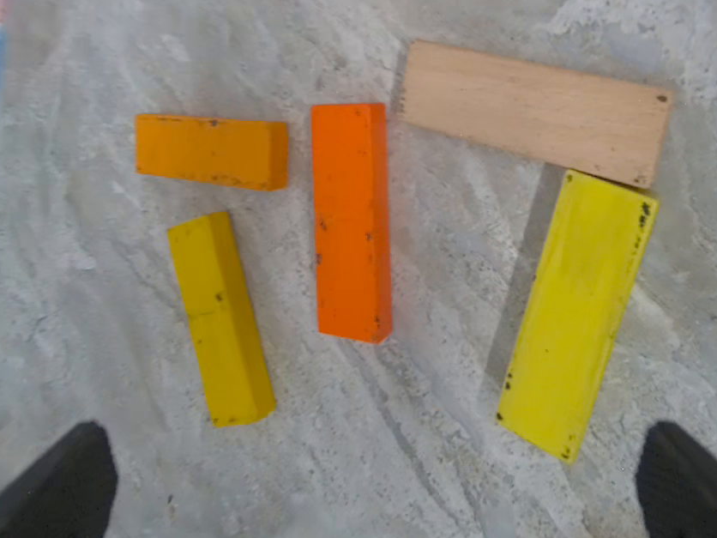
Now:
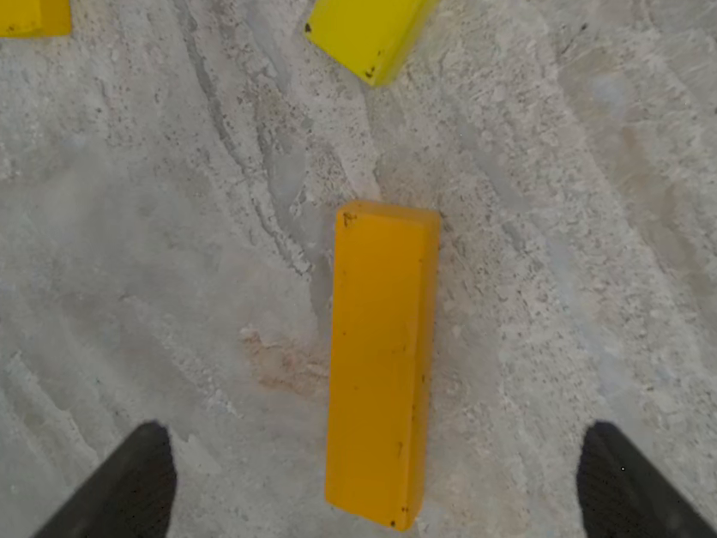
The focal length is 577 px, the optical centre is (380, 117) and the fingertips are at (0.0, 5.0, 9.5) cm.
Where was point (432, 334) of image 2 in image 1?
out of view
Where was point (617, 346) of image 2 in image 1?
out of view
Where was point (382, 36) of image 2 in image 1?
[569, 423]
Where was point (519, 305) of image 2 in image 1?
out of view
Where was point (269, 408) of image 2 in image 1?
out of view
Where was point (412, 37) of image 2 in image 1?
[592, 413]
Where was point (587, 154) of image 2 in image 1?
out of view
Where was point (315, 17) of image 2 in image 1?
[503, 407]
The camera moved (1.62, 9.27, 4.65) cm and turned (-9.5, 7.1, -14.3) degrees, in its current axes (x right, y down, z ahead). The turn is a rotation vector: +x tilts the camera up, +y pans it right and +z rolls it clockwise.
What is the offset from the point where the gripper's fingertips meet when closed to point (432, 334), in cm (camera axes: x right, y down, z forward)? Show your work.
Match in image 1: out of view, so can't triangulate
Estimated depth ≈ 17.9 cm
Right of the camera ≈ 1.6 cm
Down from the camera ≈ 6.3 cm
From the fingertips = (right, down, depth) − fingertips = (1.6, 6.3, 17.9) − (0.0, 5.0, 9.5) = (1.6, 1.3, 8.4) cm
Between the fingers? no
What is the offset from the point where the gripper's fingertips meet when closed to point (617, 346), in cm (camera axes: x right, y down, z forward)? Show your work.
Match in image 1: out of view, so can't triangulate
Estimated depth ≈ 16.0 cm
Right of the camera ≈ 6.6 cm
Down from the camera ≈ 5.9 cm
From the fingertips = (right, down, depth) − fingertips = (6.6, 5.9, 16.0) − (0.0, 5.0, 9.5) = (6.6, 0.9, 6.5) cm
Between the fingers? no
